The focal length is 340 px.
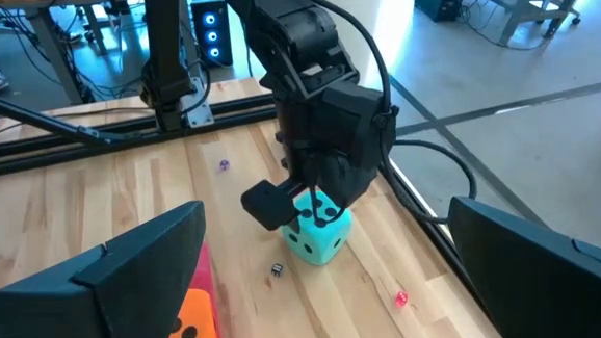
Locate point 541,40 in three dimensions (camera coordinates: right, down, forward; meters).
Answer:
(2.247, -1.203, 3.096)

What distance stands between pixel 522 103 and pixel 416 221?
2.327 m

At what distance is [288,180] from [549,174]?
2.055m

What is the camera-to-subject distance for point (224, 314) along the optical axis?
0.474 m

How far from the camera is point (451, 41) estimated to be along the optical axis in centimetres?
304.0

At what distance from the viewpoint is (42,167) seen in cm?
64.6

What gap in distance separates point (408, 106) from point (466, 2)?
6.387 ft

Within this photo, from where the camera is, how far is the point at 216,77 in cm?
246.5

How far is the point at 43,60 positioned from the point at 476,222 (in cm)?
321.1

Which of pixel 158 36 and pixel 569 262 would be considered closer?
pixel 569 262

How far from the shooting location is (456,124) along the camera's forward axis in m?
2.182

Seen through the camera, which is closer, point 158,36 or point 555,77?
point 158,36

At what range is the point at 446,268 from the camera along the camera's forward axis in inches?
21.06

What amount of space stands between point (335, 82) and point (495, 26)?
11.881ft

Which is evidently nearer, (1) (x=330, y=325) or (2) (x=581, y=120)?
(1) (x=330, y=325)

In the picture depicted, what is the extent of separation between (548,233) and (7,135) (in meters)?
0.905

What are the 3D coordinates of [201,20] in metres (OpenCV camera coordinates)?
(-0.676, -1.013, 2.283)

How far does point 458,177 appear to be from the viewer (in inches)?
72.86

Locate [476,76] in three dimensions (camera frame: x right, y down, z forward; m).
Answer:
(1.376, -0.723, 2.613)

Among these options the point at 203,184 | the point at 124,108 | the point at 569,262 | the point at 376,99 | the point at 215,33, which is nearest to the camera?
the point at 569,262

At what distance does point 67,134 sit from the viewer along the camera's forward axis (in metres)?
0.618

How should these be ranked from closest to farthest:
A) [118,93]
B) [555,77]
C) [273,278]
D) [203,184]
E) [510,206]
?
[273,278], [203,184], [510,206], [118,93], [555,77]

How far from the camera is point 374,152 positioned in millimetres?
320
